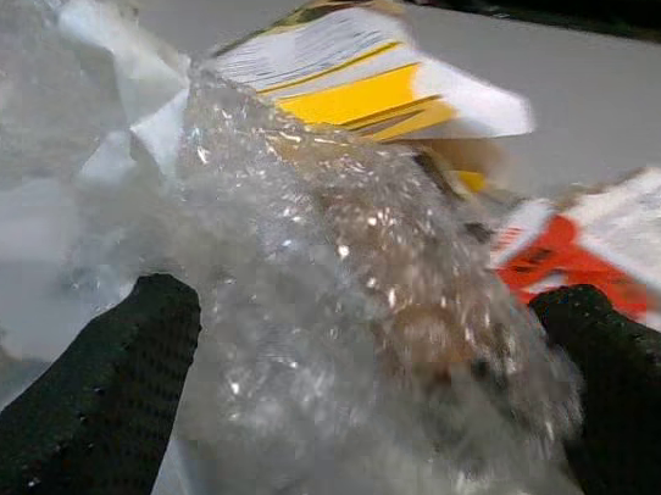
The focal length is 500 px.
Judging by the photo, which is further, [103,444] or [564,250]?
[564,250]

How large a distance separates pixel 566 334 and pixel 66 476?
0.07 metres

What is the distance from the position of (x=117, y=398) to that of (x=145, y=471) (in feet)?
0.05

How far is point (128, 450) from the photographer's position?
0.227 feet

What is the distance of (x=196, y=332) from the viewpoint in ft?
0.27

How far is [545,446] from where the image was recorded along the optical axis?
0.201 ft

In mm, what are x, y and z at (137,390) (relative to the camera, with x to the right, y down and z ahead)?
(-29, 21, 73)

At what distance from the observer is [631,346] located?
7.1cm

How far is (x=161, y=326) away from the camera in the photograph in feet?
0.26

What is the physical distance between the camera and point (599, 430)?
7.4 centimetres

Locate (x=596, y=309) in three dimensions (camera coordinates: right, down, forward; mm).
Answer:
(44, 10, 80)

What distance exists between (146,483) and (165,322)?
0.080ft

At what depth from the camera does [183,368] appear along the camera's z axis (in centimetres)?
9.0

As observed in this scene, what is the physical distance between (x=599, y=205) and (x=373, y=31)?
0.388 ft

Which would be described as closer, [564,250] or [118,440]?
[118,440]

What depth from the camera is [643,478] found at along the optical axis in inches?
2.72

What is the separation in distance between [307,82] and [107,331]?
15.4cm

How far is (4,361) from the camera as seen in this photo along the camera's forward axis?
0.14m

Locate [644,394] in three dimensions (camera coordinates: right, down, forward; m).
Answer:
(0.045, 0.021, 0.069)

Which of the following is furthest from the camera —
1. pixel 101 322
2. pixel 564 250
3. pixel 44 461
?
pixel 564 250

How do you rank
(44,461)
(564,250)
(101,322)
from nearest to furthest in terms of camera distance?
1. (44,461)
2. (101,322)
3. (564,250)
